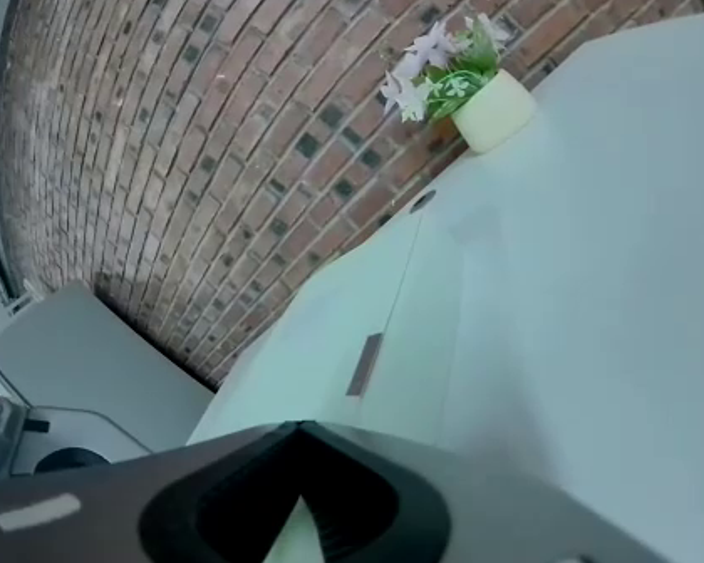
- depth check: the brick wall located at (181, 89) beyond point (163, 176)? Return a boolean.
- false
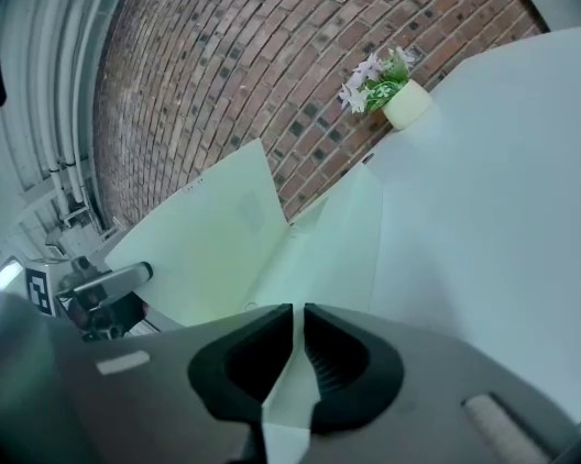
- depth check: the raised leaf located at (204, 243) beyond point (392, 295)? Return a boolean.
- true
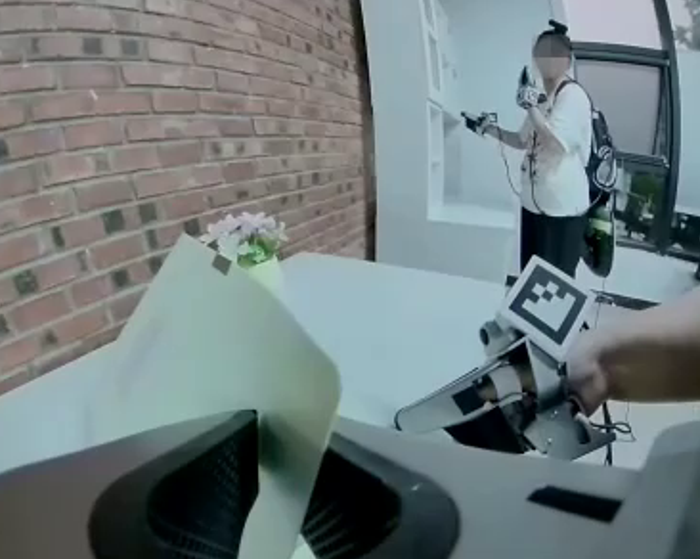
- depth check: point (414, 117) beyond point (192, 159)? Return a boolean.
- true
